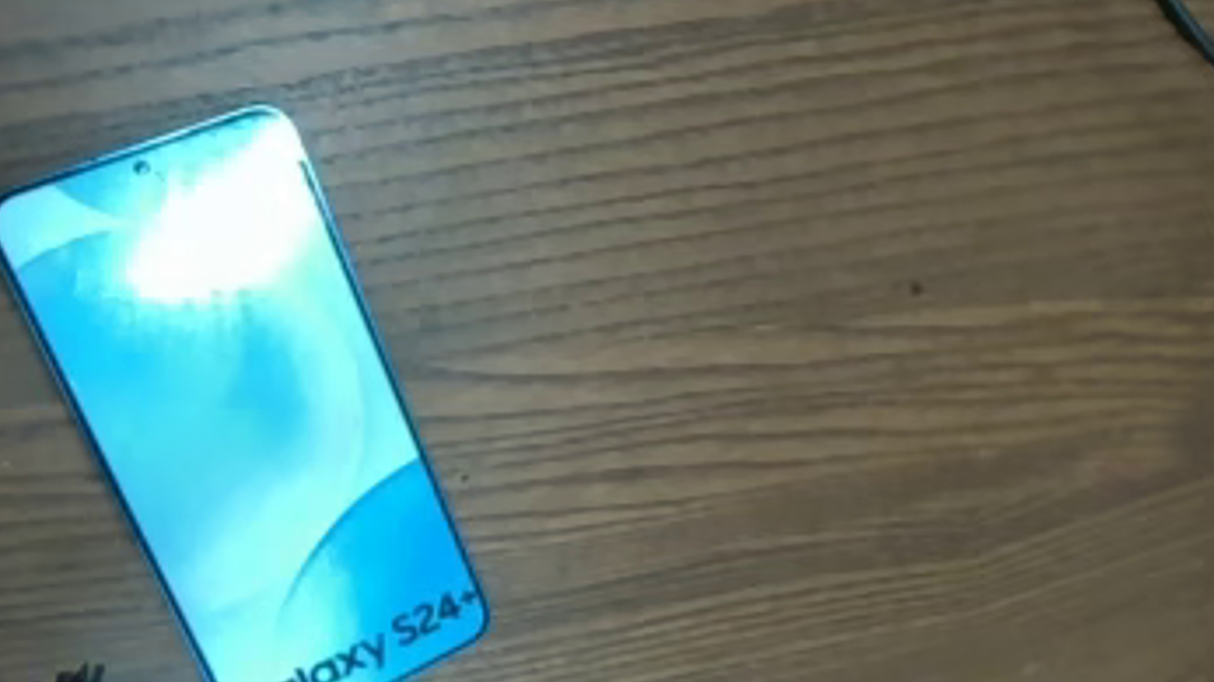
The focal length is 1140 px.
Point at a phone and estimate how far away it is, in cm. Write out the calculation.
Pixel: (173, 260)
Edge pixels: (113, 484), (379, 352)
Size in pixels = sqrt((379 - 113)^2 + (484 - 352)^2) = 297 px
Physical size ≈ 7.3 cm
Depth = focal length * physical size / size in pixels = 1140 * 7.3 / 297 = 28.0 cm
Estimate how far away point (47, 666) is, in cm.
28.5
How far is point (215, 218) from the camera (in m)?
0.282
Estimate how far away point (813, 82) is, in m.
0.365
